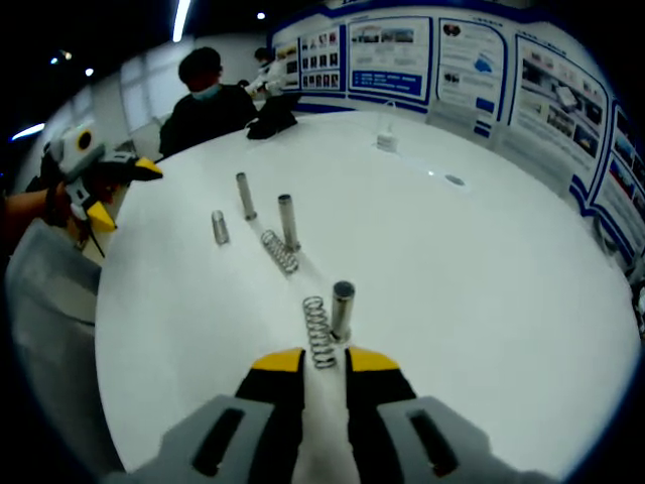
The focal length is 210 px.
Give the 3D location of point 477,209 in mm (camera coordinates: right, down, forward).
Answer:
(236, -63, 266)

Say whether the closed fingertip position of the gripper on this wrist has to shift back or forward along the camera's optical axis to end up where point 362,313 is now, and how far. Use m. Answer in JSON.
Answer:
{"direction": "forward", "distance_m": 0.030}

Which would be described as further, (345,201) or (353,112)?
(353,112)

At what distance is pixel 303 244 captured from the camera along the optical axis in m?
0.210

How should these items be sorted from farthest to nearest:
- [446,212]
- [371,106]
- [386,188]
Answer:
[371,106] → [386,188] → [446,212]

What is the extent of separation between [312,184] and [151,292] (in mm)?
256

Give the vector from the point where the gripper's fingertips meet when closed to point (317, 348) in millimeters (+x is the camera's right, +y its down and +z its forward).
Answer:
(-10, 7, 11)

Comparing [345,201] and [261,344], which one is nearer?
[261,344]

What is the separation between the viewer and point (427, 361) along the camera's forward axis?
0.124 meters

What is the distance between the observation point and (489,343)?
125 millimetres

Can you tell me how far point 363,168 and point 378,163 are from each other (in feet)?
0.145

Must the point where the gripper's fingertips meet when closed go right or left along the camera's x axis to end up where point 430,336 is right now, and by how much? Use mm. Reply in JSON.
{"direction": "right", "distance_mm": 76}

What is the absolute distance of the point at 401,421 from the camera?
44 millimetres

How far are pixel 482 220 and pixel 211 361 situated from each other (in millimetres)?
356

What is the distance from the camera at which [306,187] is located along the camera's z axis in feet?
0.967

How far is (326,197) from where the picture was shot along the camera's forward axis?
0.900ft

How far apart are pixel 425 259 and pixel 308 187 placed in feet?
0.617

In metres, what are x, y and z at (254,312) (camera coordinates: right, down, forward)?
(-0.056, 0.049, 0.156)

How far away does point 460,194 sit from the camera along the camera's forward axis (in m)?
0.297

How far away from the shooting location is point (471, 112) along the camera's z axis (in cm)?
115.9

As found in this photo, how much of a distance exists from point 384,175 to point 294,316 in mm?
270

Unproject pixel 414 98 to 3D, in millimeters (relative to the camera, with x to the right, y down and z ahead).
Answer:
(921, -1571, 1646)

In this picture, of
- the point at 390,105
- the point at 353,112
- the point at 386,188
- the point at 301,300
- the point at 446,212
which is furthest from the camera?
the point at 390,105

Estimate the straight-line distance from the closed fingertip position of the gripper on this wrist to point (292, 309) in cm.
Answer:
4.7

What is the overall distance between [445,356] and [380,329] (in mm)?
57

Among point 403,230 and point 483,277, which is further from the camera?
point 403,230

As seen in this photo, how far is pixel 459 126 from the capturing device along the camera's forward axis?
128.0 cm
